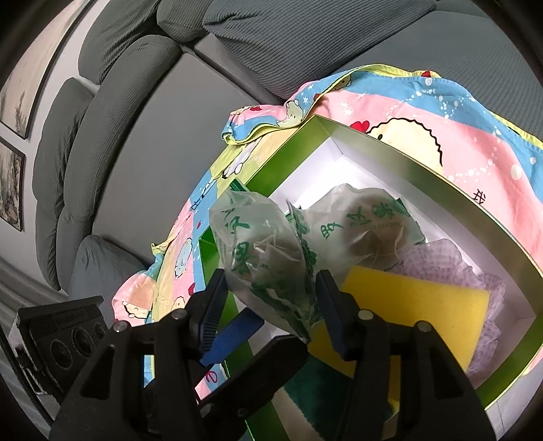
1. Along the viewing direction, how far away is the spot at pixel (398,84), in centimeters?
20.7
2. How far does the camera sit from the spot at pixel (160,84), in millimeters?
441
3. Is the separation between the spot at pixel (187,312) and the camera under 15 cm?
yes
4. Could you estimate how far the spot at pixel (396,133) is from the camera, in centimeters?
19.6
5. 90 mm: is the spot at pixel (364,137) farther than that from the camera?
yes
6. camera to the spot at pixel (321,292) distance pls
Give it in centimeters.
9.9
